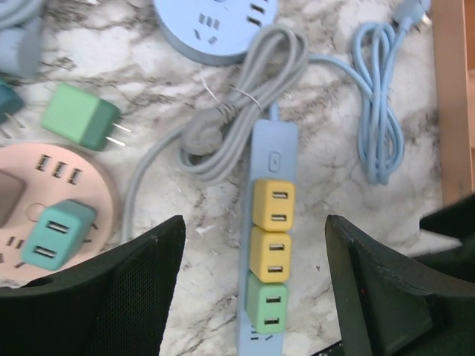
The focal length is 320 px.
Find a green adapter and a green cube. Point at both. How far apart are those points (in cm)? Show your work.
Green adapter: at (81, 116), depth: about 25.3 cm
Green cube: at (266, 294), depth: about 25.6 cm
Offset across the image: about 20.4 cm
Depth offset = 25.6 - 25.3 = 0.3 cm
Straight-line distance = sqrt(offset across the image^2 + depth offset^2) = sqrt(20.4^2 + 0.3^2) = 20.4 cm
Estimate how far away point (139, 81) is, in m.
0.288
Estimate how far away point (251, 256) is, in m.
0.277
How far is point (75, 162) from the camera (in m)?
0.251
